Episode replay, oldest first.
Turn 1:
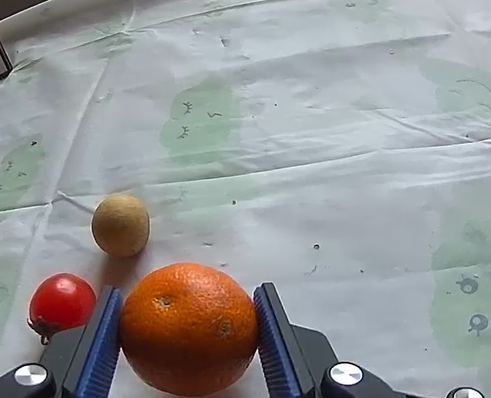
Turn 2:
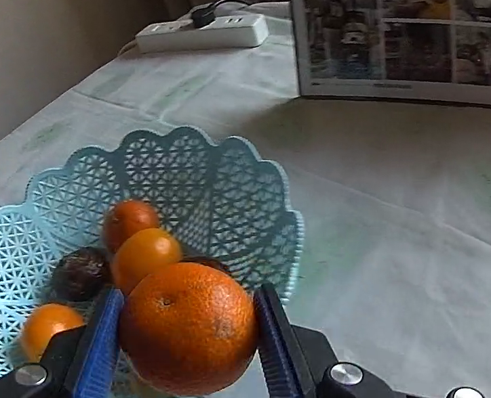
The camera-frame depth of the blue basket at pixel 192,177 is 28.7 centimetres.
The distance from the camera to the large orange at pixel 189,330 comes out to 10.0 centimetres.
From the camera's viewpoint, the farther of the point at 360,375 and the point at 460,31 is the point at 460,31.
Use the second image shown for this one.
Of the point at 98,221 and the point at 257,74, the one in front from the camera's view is the point at 98,221.
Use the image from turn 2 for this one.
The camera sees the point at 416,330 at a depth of 20.3 centimetres.
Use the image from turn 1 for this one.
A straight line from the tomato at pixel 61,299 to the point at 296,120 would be 13.8 centimetres long.
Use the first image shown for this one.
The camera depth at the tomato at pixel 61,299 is 13.9 centimetres.
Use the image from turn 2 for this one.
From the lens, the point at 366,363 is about 19.7 centimetres away.
